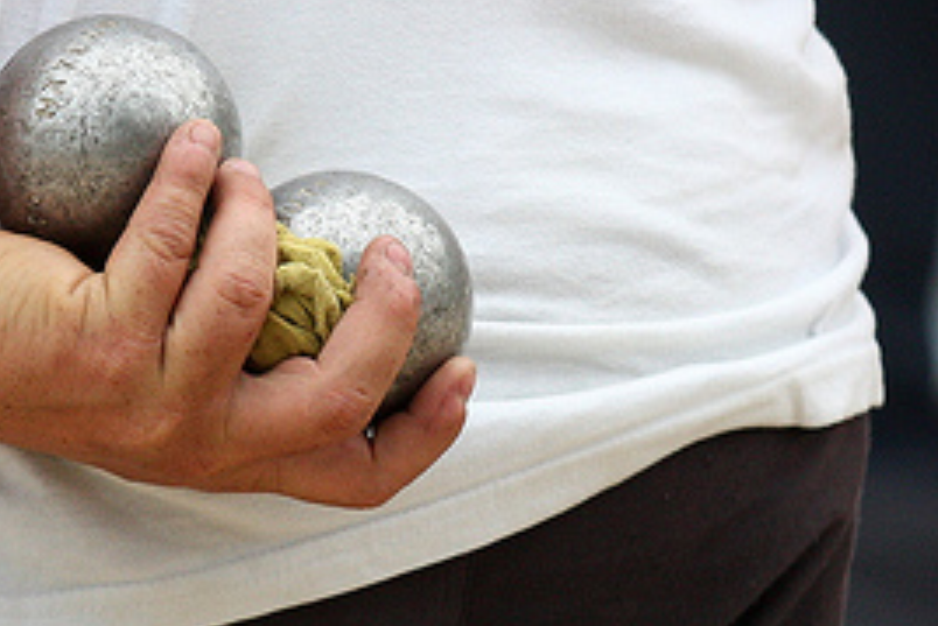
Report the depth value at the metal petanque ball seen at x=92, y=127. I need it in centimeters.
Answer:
90.3 centimeters
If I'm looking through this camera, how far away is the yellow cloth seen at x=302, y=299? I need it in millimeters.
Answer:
887 millimeters
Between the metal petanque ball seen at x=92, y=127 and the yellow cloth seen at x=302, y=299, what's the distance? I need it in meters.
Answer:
0.077 meters
